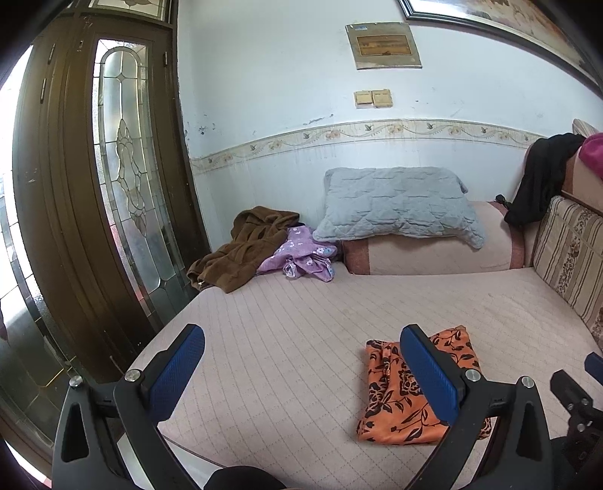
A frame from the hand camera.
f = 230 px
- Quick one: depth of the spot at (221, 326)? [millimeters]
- 650 millimeters
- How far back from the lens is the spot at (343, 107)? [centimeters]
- 90.2 centimeters
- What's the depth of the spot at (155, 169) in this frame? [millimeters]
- 935 millimeters
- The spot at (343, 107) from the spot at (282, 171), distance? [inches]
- 17.7 inches
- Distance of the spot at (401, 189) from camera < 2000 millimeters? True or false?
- True
